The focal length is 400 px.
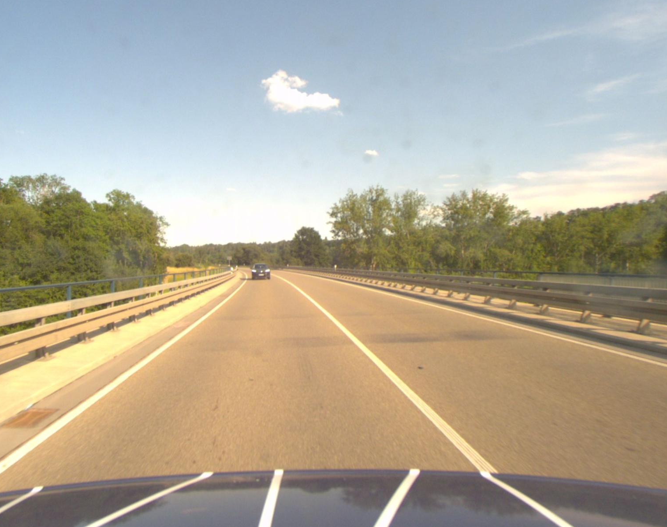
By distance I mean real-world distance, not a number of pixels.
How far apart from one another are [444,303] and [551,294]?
16.3ft

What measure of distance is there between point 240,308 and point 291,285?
46.5ft

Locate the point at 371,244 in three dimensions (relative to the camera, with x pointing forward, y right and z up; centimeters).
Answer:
(7610, 623, 347)

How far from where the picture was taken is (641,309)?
9270mm

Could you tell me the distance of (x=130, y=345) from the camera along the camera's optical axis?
7.56 m

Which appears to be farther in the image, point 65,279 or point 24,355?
point 65,279

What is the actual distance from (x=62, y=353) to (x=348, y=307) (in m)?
9.81

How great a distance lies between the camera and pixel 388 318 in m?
11.8

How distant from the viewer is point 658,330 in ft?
24.0

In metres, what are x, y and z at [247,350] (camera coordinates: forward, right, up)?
(7.57, -1.73, -1.69)

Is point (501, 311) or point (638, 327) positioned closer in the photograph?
point (638, 327)

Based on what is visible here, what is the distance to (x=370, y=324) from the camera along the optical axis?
35.6 feet

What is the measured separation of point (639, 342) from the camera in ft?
26.1

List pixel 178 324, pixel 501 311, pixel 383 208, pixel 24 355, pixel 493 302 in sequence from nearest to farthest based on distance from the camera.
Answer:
pixel 24 355 → pixel 178 324 → pixel 501 311 → pixel 493 302 → pixel 383 208

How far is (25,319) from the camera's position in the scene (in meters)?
5.28

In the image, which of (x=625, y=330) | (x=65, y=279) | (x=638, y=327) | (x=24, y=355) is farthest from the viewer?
(x=65, y=279)

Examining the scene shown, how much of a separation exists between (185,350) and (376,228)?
72206 millimetres

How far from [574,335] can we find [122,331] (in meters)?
9.80

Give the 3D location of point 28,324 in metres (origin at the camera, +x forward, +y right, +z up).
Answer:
(5.20, -4.41, -0.87)

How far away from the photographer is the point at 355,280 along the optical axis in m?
31.9

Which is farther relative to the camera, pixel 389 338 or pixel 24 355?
pixel 389 338

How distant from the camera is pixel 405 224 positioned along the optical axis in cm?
7888

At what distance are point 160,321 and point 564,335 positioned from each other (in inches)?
381
